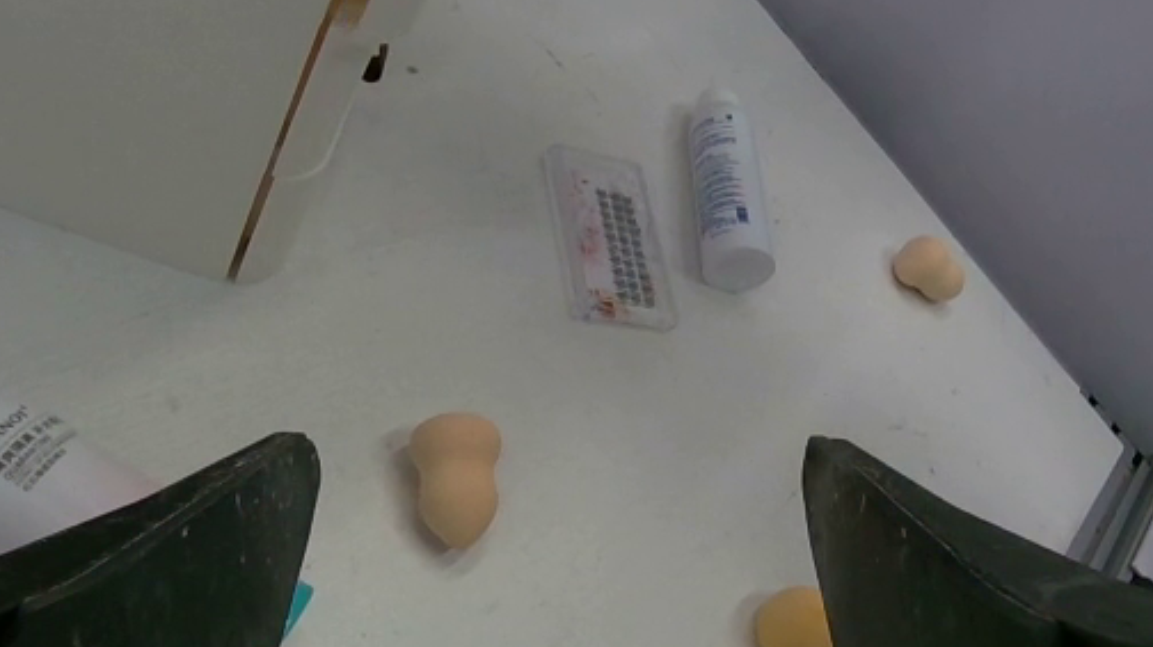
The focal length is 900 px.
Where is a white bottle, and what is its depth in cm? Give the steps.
Pixel: (728, 193)
Edges: (691, 194), (762, 187)
Span in the image = √((762 − 691)² + (194 − 187)²) = 71 px
Physical span ≈ 4.4 cm
Distance from the camera = focal length × physical span ÷ span in the image = 900 × 4.4 ÷ 71 = 55.8 cm
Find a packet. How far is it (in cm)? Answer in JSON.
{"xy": [609, 234], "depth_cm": 53.4}
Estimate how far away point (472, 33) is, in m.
0.561
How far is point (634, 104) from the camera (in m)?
0.611
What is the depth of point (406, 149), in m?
0.486
